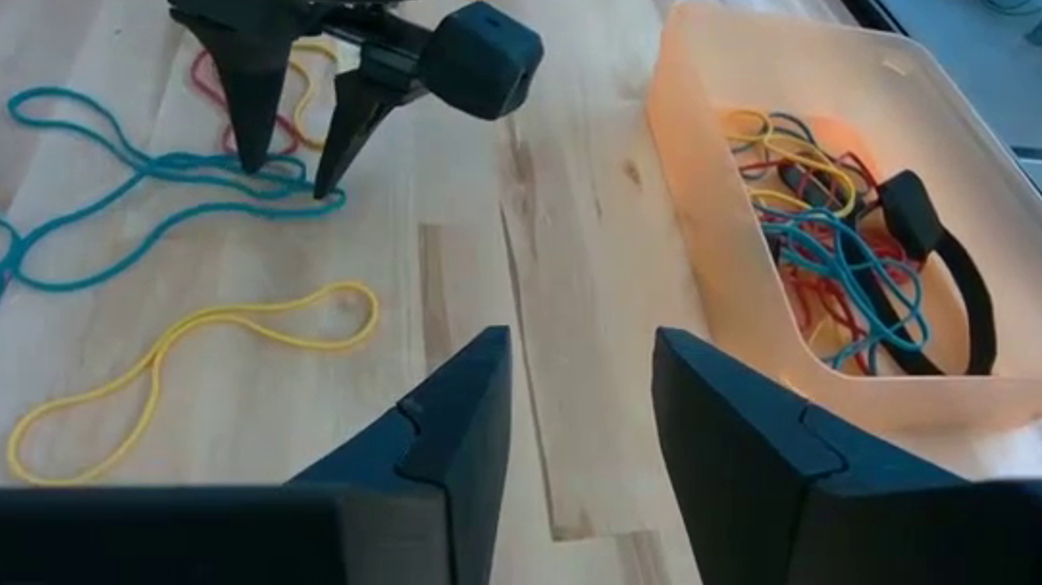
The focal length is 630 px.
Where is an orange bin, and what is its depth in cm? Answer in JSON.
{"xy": [856, 79], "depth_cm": 43.6}
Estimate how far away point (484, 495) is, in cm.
7.4
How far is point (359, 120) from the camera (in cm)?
27.6
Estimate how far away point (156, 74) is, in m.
0.339
